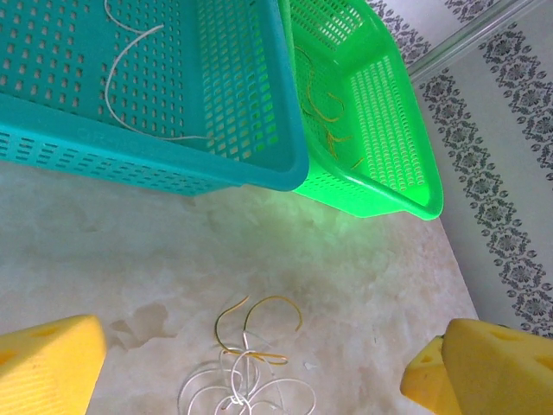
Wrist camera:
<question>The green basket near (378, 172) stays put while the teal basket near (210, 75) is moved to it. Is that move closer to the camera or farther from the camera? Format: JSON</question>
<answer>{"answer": "farther"}</answer>
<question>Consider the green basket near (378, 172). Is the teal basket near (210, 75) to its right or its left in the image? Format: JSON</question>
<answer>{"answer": "left"}</answer>
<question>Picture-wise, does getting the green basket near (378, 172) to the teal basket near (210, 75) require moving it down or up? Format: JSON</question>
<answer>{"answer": "up"}</answer>
